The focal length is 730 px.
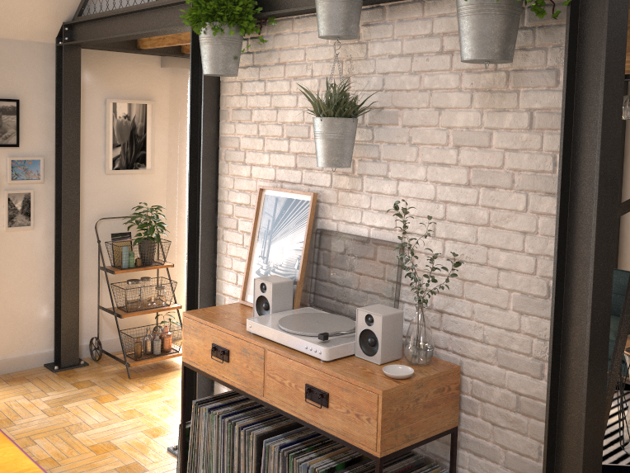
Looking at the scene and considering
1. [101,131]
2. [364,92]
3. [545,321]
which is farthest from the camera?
[101,131]

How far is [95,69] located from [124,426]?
2.62 m

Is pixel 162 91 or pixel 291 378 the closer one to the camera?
pixel 291 378

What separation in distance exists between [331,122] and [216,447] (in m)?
1.53

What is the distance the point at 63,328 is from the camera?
17.8ft

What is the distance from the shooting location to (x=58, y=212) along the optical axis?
539 centimetres

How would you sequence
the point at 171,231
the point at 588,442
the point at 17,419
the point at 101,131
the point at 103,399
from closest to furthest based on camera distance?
the point at 588,442 → the point at 17,419 → the point at 103,399 → the point at 101,131 → the point at 171,231

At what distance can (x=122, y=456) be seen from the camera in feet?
13.5

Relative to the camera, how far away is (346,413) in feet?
8.63

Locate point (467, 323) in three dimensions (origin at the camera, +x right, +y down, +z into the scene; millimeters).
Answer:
(571, 323, 2769)

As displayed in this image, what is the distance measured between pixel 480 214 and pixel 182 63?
381 centimetres

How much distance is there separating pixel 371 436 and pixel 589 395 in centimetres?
72

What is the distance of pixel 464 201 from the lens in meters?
2.72

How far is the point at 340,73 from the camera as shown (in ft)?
9.58

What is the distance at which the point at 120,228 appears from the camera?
5789mm

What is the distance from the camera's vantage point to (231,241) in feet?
12.7

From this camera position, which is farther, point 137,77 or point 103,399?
point 137,77

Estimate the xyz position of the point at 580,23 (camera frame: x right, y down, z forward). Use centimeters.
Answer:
(85, -68, 227)

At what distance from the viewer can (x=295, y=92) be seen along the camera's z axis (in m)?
3.40

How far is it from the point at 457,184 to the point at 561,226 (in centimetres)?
50

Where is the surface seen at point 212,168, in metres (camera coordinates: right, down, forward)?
(-0.55, -0.36, 3.92)

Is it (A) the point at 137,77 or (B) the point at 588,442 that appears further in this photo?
(A) the point at 137,77

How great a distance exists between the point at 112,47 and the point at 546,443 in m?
4.27
